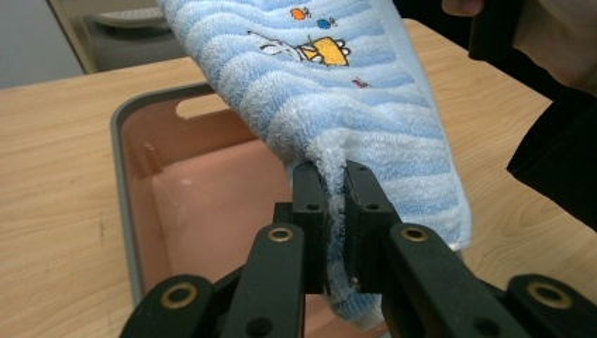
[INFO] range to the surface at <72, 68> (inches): 48.3
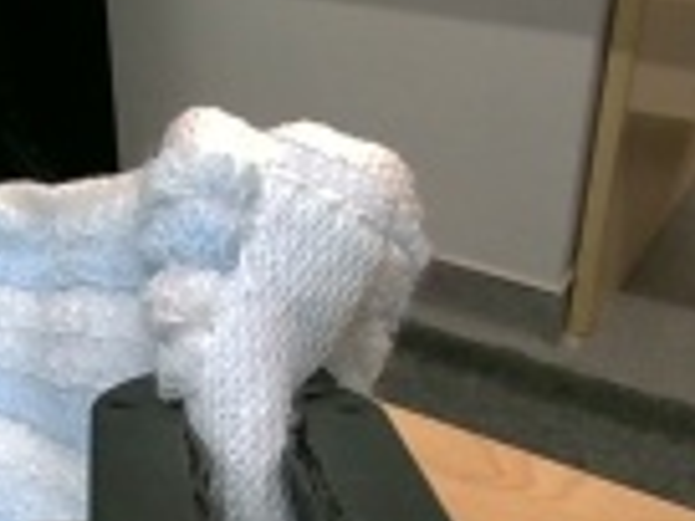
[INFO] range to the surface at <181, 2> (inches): 59.6
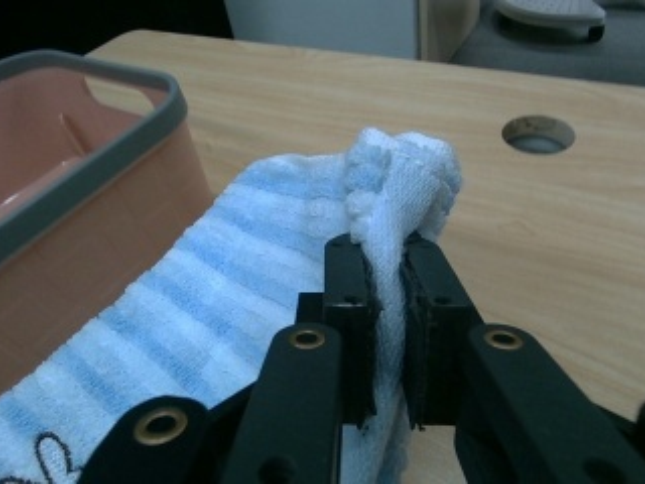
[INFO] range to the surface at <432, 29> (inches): 53.7
